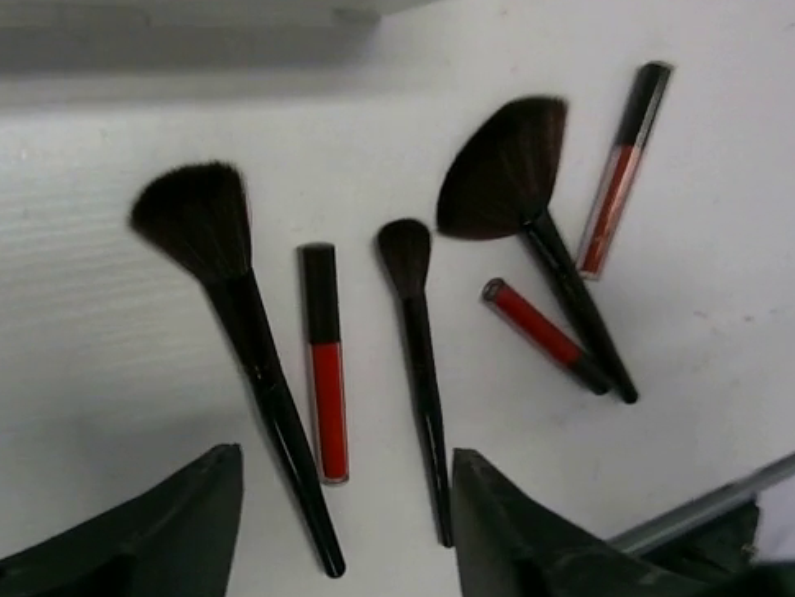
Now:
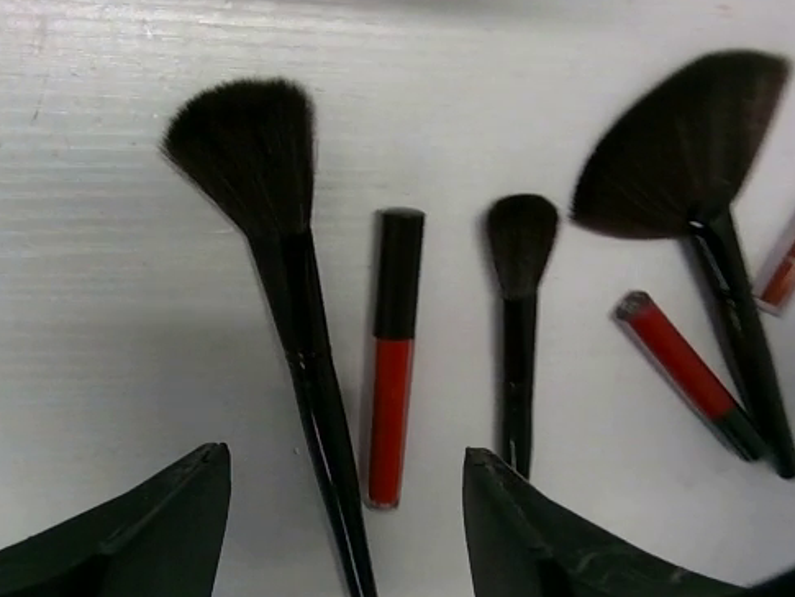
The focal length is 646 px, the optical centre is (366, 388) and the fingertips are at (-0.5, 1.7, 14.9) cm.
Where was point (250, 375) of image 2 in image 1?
[216, 391]
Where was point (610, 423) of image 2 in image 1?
[495, 384]
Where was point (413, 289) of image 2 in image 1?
[335, 303]
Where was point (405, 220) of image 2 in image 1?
[320, 252]
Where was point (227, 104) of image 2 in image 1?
[181, 184]
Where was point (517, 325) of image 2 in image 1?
[413, 318]
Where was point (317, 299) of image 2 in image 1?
[264, 323]
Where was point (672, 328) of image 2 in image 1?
[525, 302]
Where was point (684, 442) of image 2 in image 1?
[550, 387]
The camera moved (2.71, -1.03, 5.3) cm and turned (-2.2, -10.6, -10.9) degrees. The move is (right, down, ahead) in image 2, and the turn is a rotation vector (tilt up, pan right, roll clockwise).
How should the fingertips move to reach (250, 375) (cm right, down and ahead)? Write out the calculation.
Same point in image 1: (216, 391)
Lens distortion: small
Corrected for the turn = (216, 391) rotated by (2.2, 10.6, 10.9) degrees = (342, 350)
Disparity in x = 342 - 250 = 92 px
Pixels from centre = 342 - 366 = -24 px
Depth = (focal length · move right - pixels from centre · move ahead) / disparity = (646 · 2.71 - (-24) · 5.3) / 92 = (1750.66 - (-127.2)) / 92 = 1877.86 / 92 = 20.4 cm
Right of the camera = (x - centre x) · depth / focal length = (250 - 366) · 20.4 / 646 = -3.7 cm
Down from the camera = (y - centre y) · depth / focal length = (375 - 388) · 20.4 / 646 = -0.4 cm
Offset = (right, down, depth) - fingertips = (-3.7, -0.4, 20.4) - (-0.5, 1.7, 14.9) = (-3.2, -2.1, 5.5) cm
Would closing now pinch that exact spot? no
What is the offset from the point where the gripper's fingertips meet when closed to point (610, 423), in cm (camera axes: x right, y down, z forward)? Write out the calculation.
Same point in image 1: (495, 384)
Lens distortion: small
Corrected for the turn = (495, 384) rotated by (2.2, 10.6, 10.9) degrees = (626, 396)
Disparity in y = 396 - 423 = -27 px
Pixels from centre = 396 - 388 = 8 px
Depth = (focal length · move down - pixels from centre · move ahead) / disparity = (646 · (-1.03) - 8 · 5.3) / (-27) = (-665.38 - 42.4) / (-27) = -707.78 / (-27) = 26.2 cm
Right of the camera = (x - centre x) · depth / focal length = (610 - 366) · 26.2 / 646 = 9.9 cm
Down from the camera = (y - centre y) · depth / focal length = (423 - 388) · 26.2 / 646 = 1.4 cm
Offset = (right, down, depth) - fingertips = (9.9, 1.4, 26.2) - (-0.5, 1.7, 14.9) = (10.4, -0.3, 11.3) cm
Would closing now pinch that exact spot? no
